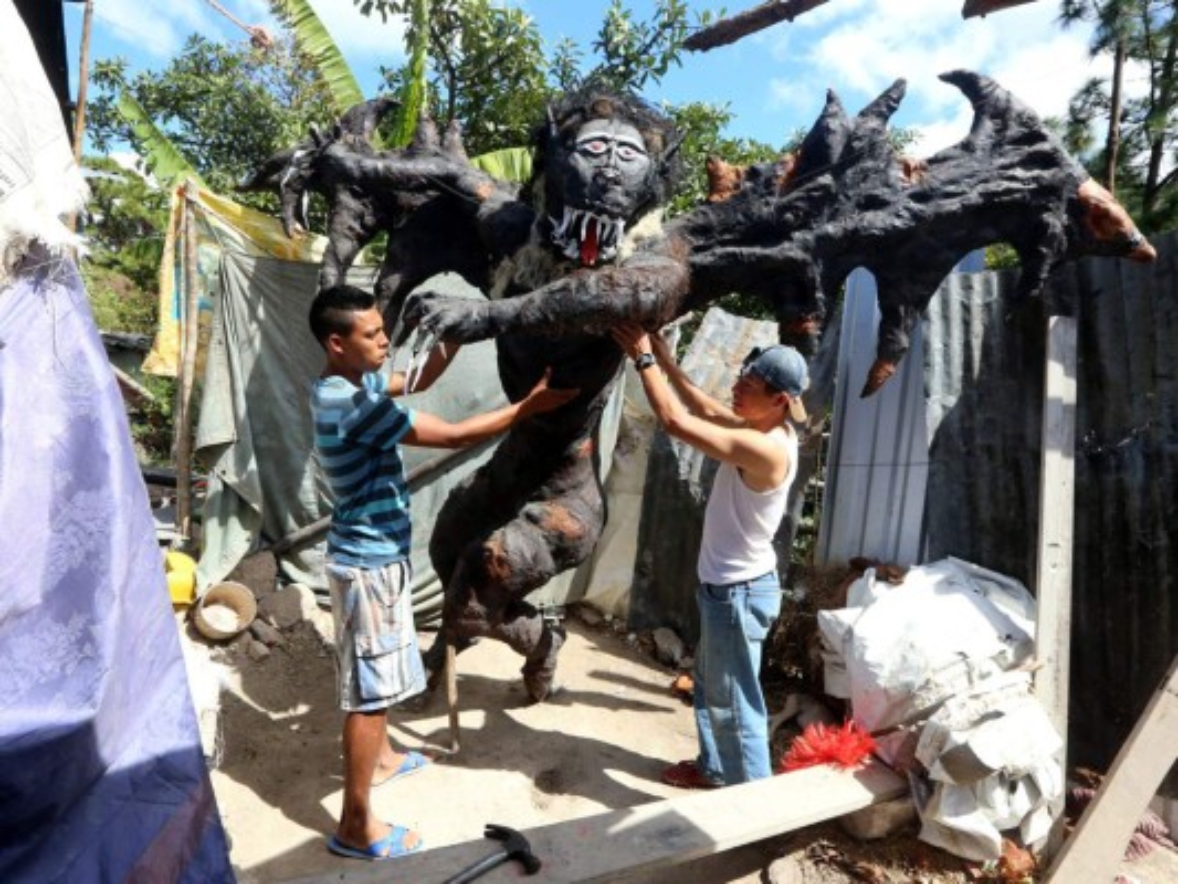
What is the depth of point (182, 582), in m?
4.820
